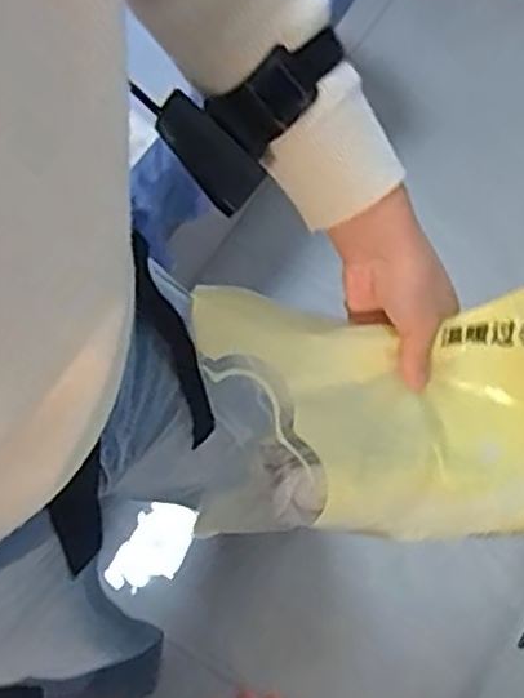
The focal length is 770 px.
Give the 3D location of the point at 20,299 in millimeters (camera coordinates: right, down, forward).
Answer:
(-90, -17, 297)

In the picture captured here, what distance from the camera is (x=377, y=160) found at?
0.477 m

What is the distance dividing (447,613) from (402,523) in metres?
0.851

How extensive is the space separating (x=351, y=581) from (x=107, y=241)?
46.41 inches

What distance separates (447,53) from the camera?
2.195 m

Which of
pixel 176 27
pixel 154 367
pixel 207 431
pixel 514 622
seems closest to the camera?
pixel 176 27

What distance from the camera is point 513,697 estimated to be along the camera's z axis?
3.936 feet

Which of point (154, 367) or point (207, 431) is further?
point (207, 431)

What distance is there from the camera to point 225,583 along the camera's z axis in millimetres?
1416

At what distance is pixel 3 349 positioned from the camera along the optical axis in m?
0.298

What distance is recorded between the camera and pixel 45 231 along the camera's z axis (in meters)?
0.295

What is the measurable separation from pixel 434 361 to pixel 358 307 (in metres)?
0.069

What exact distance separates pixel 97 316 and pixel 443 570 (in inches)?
45.00

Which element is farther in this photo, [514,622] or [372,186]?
[514,622]

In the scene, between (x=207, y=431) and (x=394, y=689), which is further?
(x=394, y=689)

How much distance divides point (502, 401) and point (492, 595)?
873 mm

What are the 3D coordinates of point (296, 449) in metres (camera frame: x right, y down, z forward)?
(0.024, 0.072, 0.538)

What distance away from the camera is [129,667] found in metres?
1.261

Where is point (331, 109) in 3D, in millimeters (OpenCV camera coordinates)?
(39, -131, 468)

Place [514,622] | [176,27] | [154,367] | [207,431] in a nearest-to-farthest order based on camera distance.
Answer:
[176,27] < [154,367] < [207,431] < [514,622]

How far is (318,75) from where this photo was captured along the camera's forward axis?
0.466m

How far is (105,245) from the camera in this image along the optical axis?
333mm

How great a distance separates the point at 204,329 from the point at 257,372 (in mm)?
47
